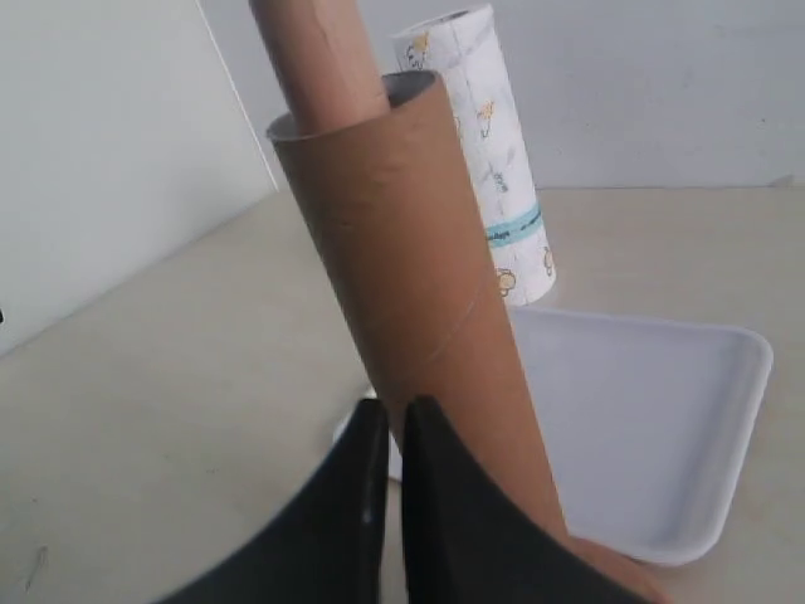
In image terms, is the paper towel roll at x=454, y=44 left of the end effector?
no

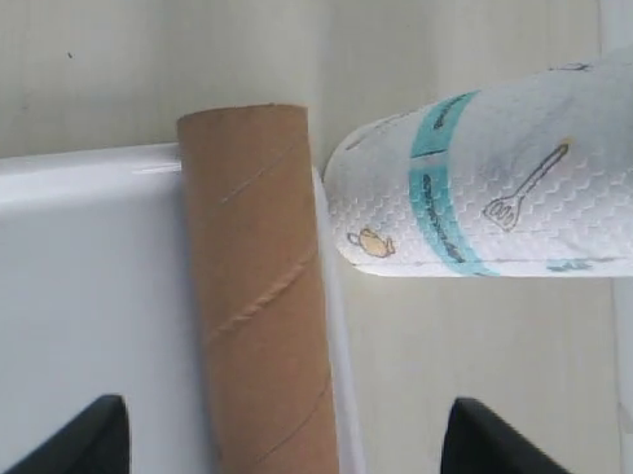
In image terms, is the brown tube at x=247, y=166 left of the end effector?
yes

